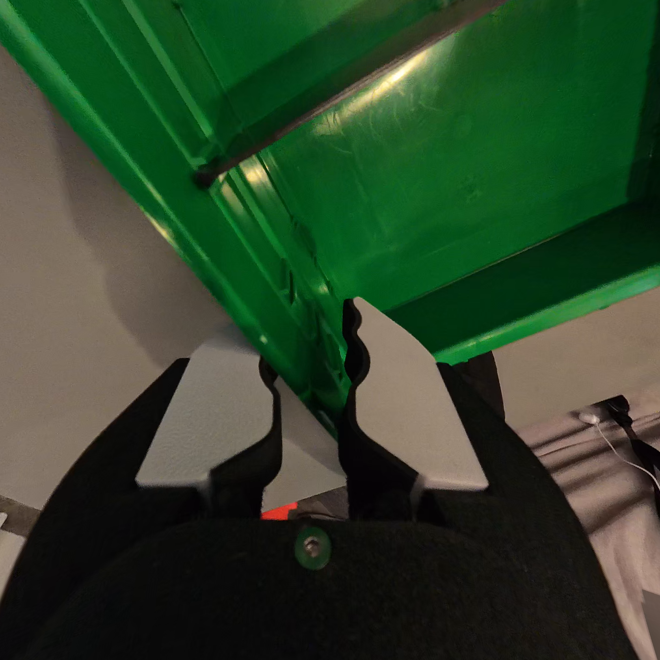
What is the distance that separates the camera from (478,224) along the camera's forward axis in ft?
0.61

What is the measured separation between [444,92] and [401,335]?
0.388 ft

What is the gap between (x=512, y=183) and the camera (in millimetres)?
175

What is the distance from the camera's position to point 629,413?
1.332ft

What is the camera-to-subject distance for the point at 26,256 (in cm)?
16.1

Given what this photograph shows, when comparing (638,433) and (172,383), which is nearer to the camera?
(172,383)

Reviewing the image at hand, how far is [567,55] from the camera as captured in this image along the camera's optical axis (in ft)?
0.47

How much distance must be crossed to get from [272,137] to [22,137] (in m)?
0.14

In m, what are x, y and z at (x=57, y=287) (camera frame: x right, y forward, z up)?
(-0.156, 0.173, 0.025)

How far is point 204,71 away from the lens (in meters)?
0.11

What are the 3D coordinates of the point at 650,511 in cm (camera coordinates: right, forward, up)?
(32.0, 33.7, -18.1)

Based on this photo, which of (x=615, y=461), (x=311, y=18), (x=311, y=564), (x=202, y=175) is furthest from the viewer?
(x=615, y=461)

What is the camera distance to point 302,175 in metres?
0.15

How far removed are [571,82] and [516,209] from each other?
57 millimetres

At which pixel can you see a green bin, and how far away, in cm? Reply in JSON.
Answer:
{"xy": [471, 160], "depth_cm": 16.3}

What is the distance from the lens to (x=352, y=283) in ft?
0.65

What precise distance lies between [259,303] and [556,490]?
3.18 inches

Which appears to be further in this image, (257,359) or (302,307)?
(302,307)
